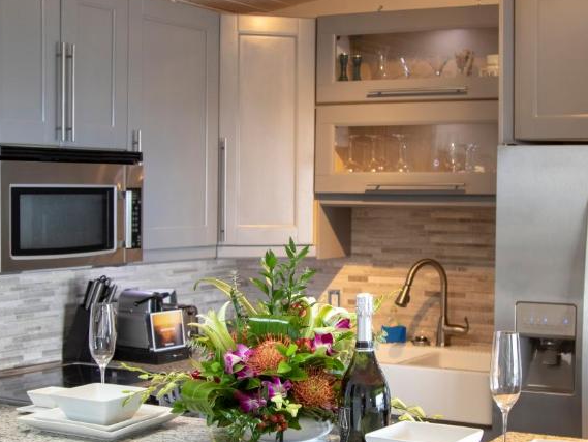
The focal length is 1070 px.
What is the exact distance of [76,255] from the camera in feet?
12.7

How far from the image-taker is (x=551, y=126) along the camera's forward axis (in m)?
4.00

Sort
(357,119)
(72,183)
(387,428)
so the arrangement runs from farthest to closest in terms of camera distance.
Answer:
(357,119), (72,183), (387,428)

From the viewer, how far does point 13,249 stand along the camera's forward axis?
142 inches

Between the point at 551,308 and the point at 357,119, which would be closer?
the point at 551,308

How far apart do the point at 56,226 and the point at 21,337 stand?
1.96 feet

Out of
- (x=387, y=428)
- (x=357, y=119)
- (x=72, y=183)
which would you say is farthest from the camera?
(x=357, y=119)

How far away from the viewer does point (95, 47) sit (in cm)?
391

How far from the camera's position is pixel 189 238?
442 cm

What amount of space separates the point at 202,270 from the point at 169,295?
2.15ft

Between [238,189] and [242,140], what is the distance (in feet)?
0.69

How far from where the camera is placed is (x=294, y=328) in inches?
79.4

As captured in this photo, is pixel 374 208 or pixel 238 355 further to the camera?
pixel 374 208

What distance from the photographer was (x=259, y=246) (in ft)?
15.1

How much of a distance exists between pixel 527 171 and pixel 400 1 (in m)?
1.33

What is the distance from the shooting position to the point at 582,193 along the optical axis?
379cm

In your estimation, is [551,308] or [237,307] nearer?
[237,307]

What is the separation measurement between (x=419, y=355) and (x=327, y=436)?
2.51 meters

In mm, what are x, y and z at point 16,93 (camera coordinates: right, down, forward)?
(-922, -421, 3597)

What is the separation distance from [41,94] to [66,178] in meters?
0.30

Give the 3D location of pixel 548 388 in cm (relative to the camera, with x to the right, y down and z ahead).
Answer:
(92, 61, 385)

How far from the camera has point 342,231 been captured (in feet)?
16.3

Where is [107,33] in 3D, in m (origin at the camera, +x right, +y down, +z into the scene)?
(-0.68, -0.68, 3.96)
